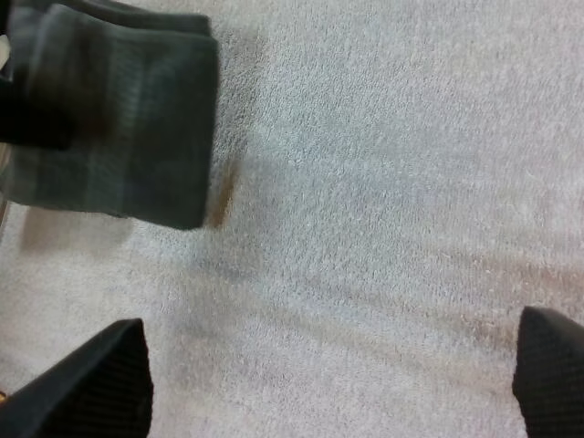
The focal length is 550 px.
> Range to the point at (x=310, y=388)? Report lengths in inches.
About 14.8 in
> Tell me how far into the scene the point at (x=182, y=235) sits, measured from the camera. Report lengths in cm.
About 46.6 cm
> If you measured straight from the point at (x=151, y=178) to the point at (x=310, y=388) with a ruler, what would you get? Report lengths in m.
About 0.188 m
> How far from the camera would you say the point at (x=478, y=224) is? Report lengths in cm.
About 34.6 cm
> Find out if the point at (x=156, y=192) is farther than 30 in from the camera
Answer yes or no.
No
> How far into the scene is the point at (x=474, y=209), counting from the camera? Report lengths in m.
About 0.350 m
